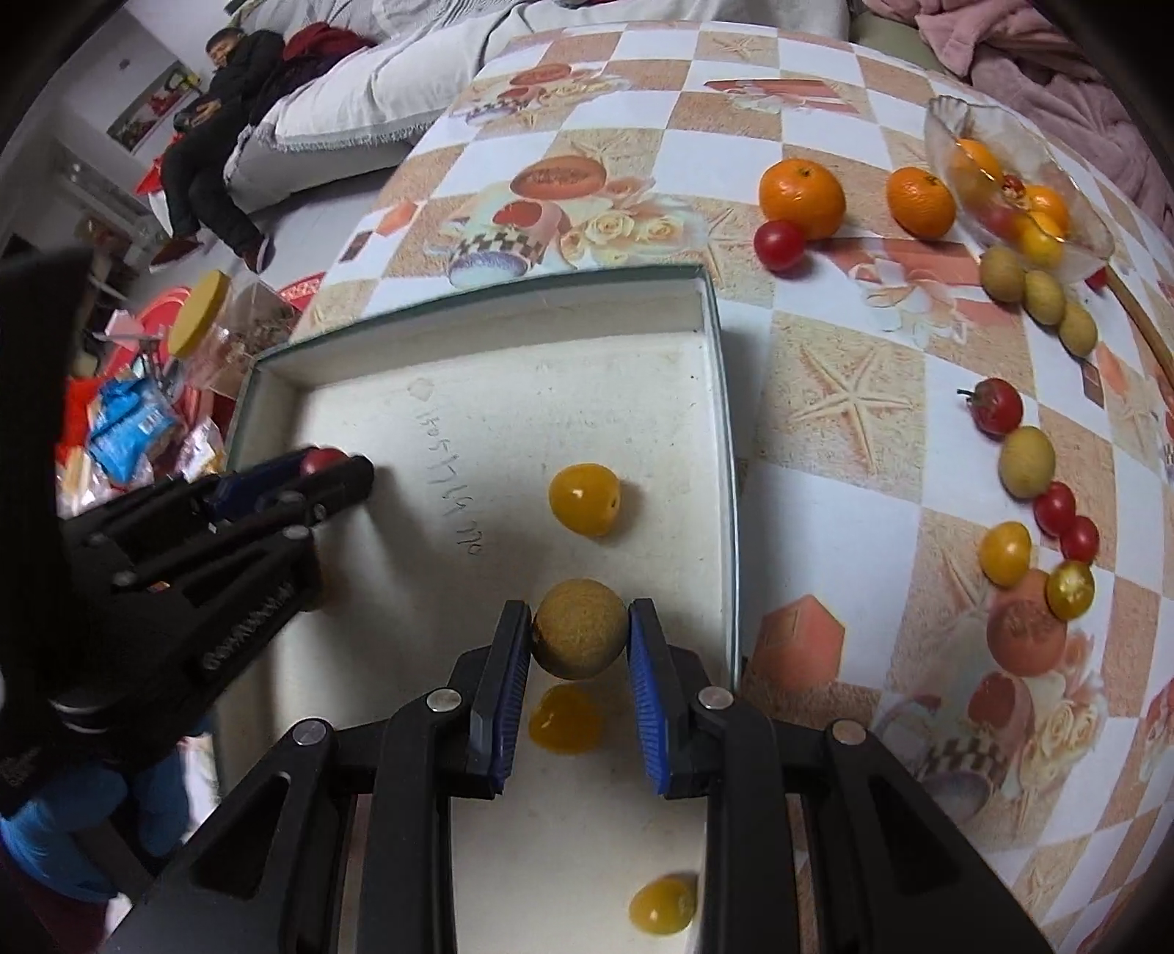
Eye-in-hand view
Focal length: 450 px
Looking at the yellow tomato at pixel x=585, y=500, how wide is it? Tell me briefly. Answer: 0.02 m
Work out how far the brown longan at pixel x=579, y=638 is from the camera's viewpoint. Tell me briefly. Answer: About 0.10 m from the camera.
